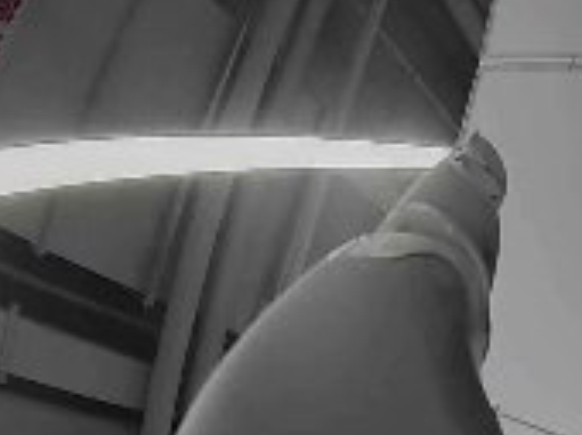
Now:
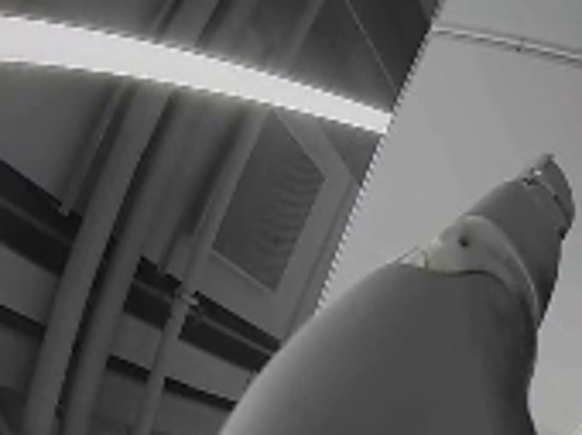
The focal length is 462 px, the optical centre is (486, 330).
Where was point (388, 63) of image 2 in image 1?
[446, 105]
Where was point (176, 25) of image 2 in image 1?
[230, 108]
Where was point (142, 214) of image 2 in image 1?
[222, 292]
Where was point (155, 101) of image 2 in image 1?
[221, 184]
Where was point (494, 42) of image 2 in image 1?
[546, 65]
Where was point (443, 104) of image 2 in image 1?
[504, 139]
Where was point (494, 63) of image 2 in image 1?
[549, 87]
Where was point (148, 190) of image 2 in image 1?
[226, 268]
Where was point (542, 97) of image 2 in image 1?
out of view
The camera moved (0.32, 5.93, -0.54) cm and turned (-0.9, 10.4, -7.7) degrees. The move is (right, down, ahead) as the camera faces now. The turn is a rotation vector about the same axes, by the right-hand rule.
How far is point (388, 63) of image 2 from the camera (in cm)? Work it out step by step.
Match in image 1: (446, 105)
Lens distortion: too large to triangulate
Depth ≈ 328.8 cm
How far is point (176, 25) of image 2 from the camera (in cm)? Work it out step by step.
Match in image 1: (230, 108)
Lens distortion: too large to triangulate
Depth ≈ 149.7 cm
